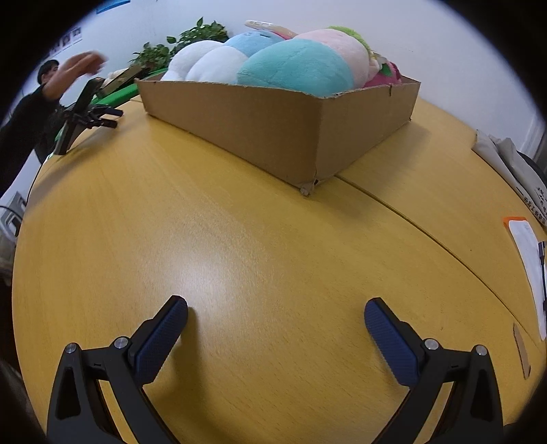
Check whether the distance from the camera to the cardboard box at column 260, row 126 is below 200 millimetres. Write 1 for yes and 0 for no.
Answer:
1
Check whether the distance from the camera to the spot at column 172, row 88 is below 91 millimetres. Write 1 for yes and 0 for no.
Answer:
0
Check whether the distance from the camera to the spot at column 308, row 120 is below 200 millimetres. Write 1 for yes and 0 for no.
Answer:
1
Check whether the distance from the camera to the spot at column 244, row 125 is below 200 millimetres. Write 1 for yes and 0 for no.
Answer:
1
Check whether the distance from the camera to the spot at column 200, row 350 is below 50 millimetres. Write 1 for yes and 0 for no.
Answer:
0
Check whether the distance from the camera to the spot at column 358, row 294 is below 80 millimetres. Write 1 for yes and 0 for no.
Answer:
0
